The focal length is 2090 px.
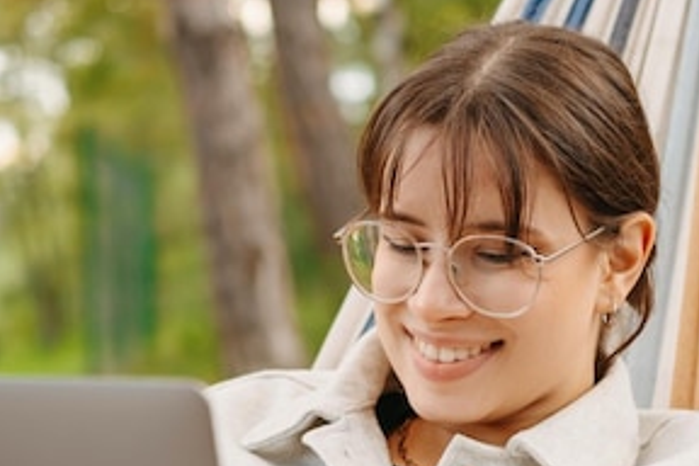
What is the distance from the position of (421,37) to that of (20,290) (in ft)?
24.8

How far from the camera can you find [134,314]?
14.9 meters

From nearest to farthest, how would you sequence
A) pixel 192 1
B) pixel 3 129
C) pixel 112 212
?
pixel 192 1 < pixel 112 212 < pixel 3 129

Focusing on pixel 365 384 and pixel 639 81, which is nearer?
pixel 365 384

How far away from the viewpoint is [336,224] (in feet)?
29.9

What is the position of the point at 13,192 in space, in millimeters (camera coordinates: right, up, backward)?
(-3513, 419, -21771)

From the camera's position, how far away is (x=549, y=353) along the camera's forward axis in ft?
6.17

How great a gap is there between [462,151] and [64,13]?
52.4 feet

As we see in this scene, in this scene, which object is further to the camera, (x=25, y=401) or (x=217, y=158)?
(x=217, y=158)

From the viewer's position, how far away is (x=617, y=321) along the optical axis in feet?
6.88

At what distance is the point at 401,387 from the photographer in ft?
6.69

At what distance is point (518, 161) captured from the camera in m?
1.83

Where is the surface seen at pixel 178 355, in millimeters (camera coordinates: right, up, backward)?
(-1213, -869, -14752)

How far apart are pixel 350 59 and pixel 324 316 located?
9.21 metres

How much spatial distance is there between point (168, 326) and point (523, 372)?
1456 cm

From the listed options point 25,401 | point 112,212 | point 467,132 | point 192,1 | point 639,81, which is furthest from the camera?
point 112,212

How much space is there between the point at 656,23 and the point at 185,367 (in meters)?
11.3

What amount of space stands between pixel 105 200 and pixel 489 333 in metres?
13.1

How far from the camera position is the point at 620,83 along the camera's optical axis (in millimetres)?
1973

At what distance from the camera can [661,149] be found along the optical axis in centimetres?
255

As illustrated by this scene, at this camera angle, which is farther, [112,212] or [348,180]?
[112,212]

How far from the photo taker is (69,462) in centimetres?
130

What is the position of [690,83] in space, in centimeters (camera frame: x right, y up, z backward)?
(42, 18, -257)
